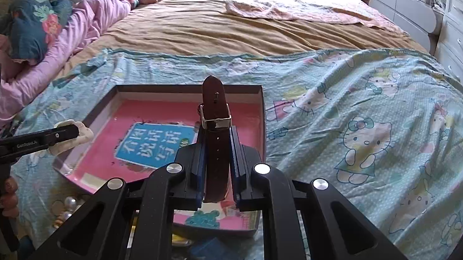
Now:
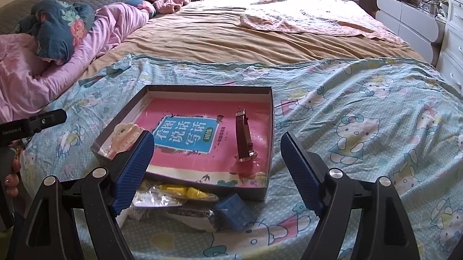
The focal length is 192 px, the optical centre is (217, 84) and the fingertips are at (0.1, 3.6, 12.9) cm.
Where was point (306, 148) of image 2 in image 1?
[307, 164]
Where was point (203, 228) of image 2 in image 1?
out of view
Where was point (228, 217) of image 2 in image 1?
out of view
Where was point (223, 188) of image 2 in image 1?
[198, 230]
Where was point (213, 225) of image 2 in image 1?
out of view
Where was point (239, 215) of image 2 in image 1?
out of view
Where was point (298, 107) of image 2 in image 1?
[295, 110]
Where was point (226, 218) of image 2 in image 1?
out of view
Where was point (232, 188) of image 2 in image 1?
[210, 231]
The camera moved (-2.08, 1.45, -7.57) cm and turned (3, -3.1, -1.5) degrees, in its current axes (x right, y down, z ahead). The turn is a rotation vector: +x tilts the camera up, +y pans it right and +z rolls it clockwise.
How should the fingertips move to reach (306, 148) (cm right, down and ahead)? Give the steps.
Same point in image 1: (307, 164)
Lens distortion: too large to triangulate
Depth ≈ 27.6 cm
Right of the camera ≈ 14.6 cm
Down from the camera ≈ 10.4 cm
From the fingertips = (right, down, depth) − fingertips = (14.6, 10.4, 27.6) − (0.1, 3.6, 12.9) = (14.5, 6.8, 14.7) cm
Between the fingers? no
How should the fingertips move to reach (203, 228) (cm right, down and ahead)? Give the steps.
Same point in image 1: out of view, so can't triangulate
Depth ≈ 18.3 cm
Right of the camera ≈ -1.7 cm
Down from the camera ≈ 17.3 cm
From the fingertips = (right, down, depth) − fingertips = (-1.7, 17.3, 18.3) − (0.1, 3.6, 12.9) = (-1.8, 13.7, 5.4) cm
Between the fingers? no
